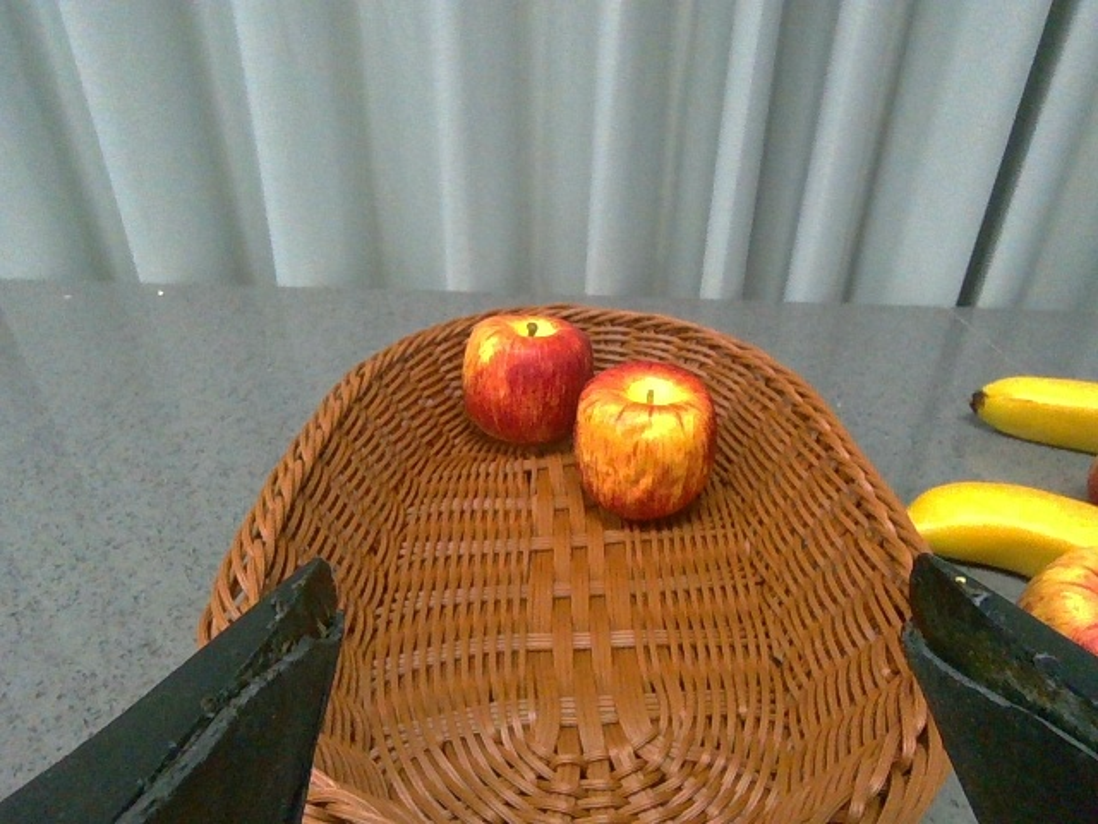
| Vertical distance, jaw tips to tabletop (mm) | 151 |
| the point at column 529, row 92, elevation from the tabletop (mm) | 175 |
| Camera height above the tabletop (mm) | 220 |
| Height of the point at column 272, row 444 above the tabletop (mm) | 0 |
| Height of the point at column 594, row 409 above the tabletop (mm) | 71 |
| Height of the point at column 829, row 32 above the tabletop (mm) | 225 |
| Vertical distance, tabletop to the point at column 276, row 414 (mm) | 0 |
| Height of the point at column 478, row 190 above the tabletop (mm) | 95 |
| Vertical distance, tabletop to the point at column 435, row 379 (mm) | 47 |
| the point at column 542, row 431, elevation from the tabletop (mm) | 39 |
